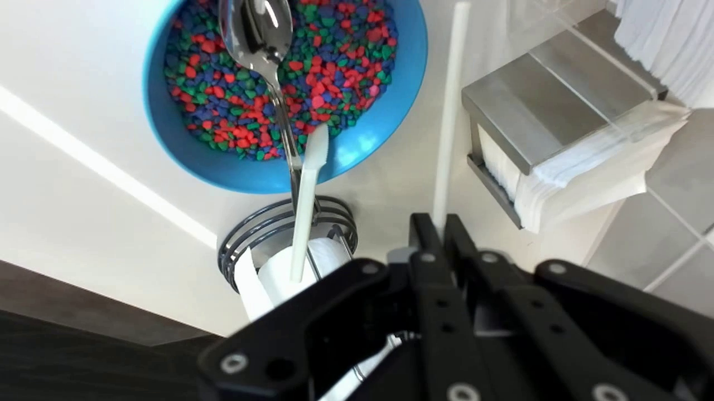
> From the surface at (290, 40), how far is the surface at (163, 358) in centimetres?
~183.8 cm
> quick check: the surface at (290, 40) or the surface at (163, 358) closer to cam?
The surface at (290, 40)
> How far is the surface at (234, 346) from where the picture was taken in centimetres?
~8.9 cm
> please estimate depth for the surface at (50, 55)
Measure in centimetres.
~24.1 cm
> From the camera's point of view, is the surface at (210, 378) more than 10 cm away? Yes or no?
No
